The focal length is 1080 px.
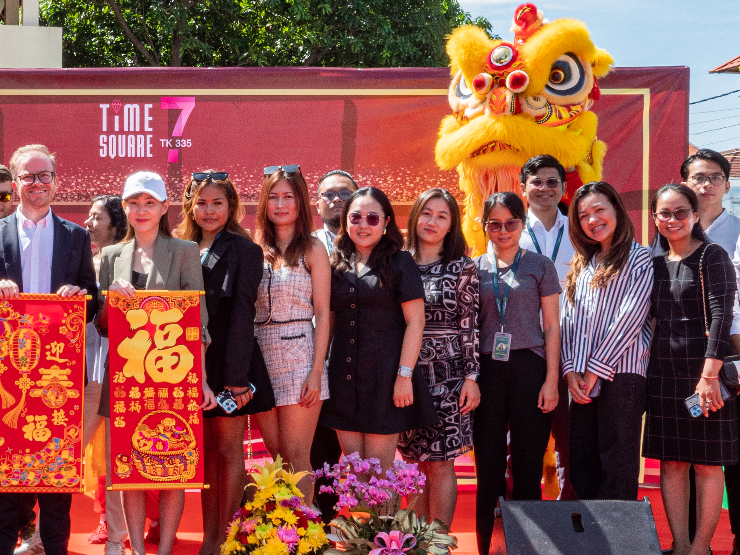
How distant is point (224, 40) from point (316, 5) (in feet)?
5.40

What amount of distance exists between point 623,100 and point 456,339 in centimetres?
256

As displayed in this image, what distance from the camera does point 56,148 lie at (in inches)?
232

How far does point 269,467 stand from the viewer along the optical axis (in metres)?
3.64

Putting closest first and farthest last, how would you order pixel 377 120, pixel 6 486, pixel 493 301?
pixel 6 486 < pixel 493 301 < pixel 377 120

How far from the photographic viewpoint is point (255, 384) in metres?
3.78

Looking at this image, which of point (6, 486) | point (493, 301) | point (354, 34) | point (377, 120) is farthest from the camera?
point (354, 34)

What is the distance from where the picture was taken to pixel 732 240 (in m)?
4.89

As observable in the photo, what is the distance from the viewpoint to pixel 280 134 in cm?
600

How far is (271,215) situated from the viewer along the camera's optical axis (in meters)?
3.87

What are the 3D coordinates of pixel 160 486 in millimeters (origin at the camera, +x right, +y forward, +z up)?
(-717, 3611, -716)

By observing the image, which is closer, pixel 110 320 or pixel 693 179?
pixel 110 320

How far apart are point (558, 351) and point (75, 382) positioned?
5.80 ft

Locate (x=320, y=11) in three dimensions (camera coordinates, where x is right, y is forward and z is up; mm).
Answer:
(-721, 15495, 3779)

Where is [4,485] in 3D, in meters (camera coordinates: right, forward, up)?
(-1.24, 3.52, -0.71)

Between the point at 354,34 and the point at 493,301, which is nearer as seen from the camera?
the point at 493,301

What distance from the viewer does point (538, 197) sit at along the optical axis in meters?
4.59

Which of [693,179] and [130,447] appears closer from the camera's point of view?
[130,447]

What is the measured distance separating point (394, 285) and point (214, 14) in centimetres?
1307

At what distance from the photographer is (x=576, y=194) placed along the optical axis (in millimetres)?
4115

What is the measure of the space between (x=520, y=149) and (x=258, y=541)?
2404mm

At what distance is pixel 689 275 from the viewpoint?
13.1 ft

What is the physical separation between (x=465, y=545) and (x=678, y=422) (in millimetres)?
1160
